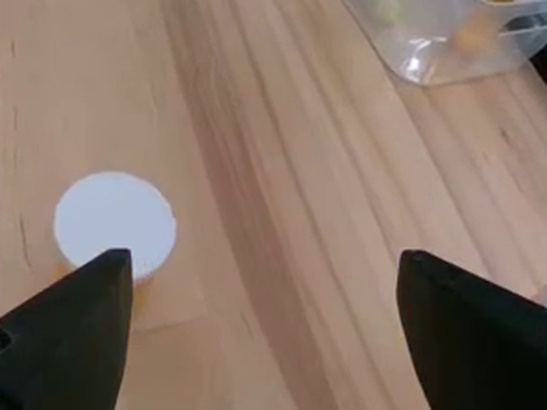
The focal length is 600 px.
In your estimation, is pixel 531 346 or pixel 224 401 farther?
pixel 224 401

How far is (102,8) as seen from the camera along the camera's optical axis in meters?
0.357

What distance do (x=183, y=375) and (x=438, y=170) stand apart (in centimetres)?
20.2

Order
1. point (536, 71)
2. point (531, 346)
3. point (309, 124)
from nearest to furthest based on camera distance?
point (531, 346) → point (309, 124) → point (536, 71)

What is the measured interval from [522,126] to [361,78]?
117 millimetres

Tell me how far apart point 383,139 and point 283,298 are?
130 millimetres

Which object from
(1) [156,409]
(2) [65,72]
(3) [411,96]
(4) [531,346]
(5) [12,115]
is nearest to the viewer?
(4) [531,346]

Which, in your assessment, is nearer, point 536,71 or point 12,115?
point 12,115

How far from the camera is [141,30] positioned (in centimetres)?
35.7

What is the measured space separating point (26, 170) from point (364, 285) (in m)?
0.181

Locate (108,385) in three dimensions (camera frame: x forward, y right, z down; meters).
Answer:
(0.088, -0.025, 0.027)

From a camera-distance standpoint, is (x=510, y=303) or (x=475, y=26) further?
(x=475, y=26)

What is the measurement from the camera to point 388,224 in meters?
0.342

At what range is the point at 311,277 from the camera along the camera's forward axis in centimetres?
30.9

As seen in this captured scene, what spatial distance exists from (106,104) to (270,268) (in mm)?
127

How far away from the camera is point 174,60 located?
0.353 m

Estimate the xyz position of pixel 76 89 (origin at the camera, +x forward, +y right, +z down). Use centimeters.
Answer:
(32.1, -10.9, -6.4)

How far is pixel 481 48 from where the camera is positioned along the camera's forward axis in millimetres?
400

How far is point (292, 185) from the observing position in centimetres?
33.5

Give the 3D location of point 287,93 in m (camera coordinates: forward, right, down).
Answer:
(0.369, 0.008, -0.069)

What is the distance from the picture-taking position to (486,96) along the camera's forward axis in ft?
1.394

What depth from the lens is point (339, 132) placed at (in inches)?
14.42

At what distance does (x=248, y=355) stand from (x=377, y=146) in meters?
0.158
